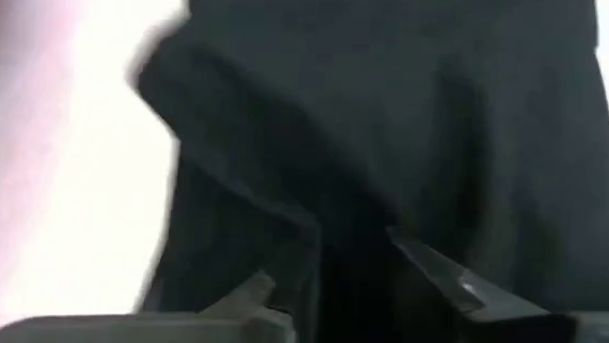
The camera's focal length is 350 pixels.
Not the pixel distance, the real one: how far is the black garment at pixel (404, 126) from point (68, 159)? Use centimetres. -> ~14.9 centimetres.
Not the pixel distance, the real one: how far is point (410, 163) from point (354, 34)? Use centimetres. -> ~5.4 centimetres.
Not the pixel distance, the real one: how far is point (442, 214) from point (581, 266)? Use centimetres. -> ~4.8 centimetres.
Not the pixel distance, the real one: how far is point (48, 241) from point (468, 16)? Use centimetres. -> ~19.9 centimetres.
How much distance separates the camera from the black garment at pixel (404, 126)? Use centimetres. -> ~12.2 centimetres.
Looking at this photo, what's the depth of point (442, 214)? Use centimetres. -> ~11.8 centimetres.
